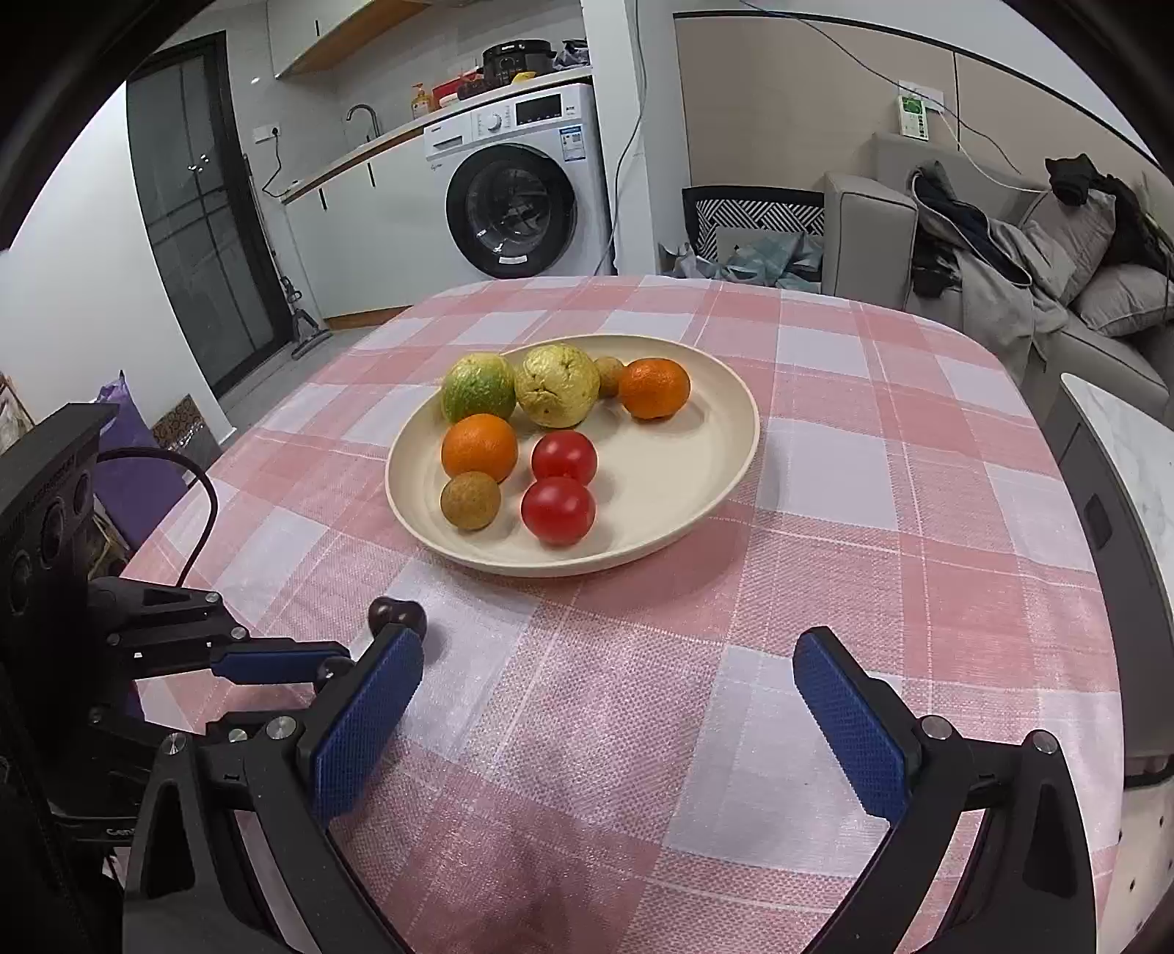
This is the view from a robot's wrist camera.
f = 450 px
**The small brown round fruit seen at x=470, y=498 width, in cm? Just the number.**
2.8

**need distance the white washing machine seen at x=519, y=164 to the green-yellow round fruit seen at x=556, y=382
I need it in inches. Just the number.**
50.2

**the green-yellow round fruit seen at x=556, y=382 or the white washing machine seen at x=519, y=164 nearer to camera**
green-yellow round fruit

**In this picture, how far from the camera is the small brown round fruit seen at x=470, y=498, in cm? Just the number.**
19.4

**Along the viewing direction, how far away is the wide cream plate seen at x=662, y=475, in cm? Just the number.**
22.2

